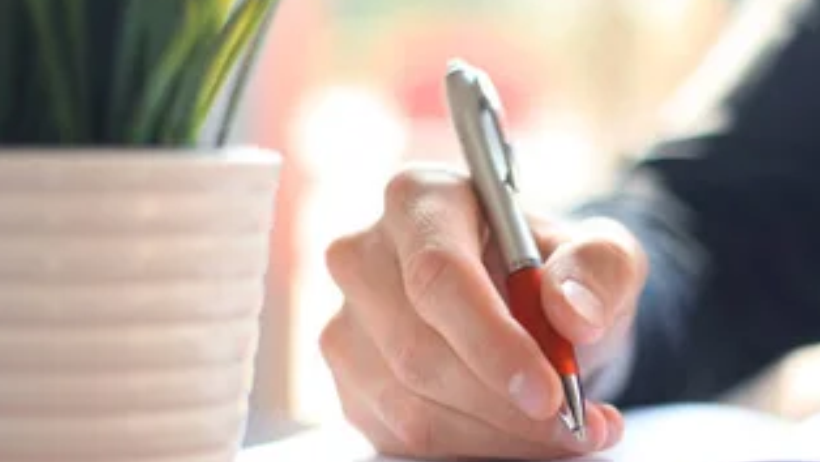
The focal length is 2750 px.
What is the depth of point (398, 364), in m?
0.833
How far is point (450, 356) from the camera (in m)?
0.822
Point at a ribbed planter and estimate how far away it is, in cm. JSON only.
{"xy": [56, 353], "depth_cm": 66.9}
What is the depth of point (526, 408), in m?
0.784
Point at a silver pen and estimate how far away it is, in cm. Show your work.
Pixel: (510, 223)
Edge pixels: (455, 61), (581, 439)
Span in pixels = √((581 − 455)² + (439 − 61)²) = 398 px
Physical span ≈ 12.2 cm
Depth = focal length × physical span / span in pixels = 2750 × 12.2 / 398 = 84.3 cm
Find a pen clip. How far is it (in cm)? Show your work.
Pixel: (494, 129)
Edge pixels: (476, 69), (515, 191)
Span in pixels = √((515 − 476)² + (191 − 69)²) = 128 px
Physical span ≈ 4.0 cm
Depth = focal length × physical span / span in pixels = 2750 × 4.0 / 128 = 85.9 cm
